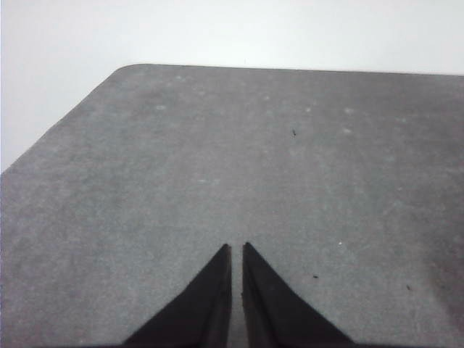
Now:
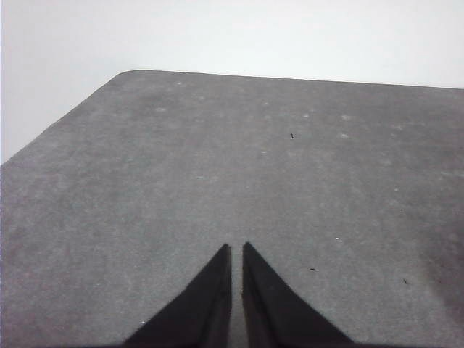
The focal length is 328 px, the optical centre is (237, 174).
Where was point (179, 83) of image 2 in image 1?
[179, 77]
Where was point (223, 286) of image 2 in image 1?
on the gripper
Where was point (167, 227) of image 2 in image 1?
[169, 235]
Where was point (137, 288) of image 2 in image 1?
[141, 300]
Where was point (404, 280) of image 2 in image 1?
[408, 287]
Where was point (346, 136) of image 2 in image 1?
[349, 132]
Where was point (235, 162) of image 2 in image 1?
[236, 162]
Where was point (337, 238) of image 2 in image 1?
[340, 242]
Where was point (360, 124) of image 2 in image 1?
[364, 118]
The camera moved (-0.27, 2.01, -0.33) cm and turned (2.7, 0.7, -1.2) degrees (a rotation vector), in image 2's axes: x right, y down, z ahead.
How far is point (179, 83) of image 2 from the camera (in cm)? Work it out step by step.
In image 1: (179, 77)
Lens distortion: small
With the camera's turn undone = (179, 77) rotated by (-2.7, -0.7, 1.2) degrees = (177, 92)
Shift in y = 92 - 83 = 9 px, too small to triangulate
Depth ≈ 65.2 cm
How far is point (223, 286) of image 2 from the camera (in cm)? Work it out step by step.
In image 1: it moves with the camera, so can't triangulate
Depth ≈ 9.5 cm
